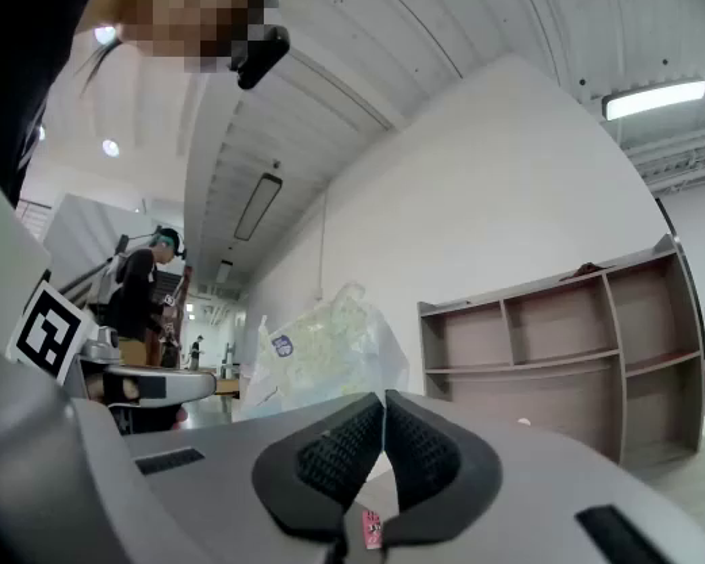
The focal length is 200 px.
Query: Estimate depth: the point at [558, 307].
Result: 0.49 meters
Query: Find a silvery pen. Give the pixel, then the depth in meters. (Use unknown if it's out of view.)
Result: unknown
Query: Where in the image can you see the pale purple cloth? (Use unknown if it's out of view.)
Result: unknown
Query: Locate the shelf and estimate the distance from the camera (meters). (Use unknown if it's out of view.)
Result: [556, 336], 0.48 meters
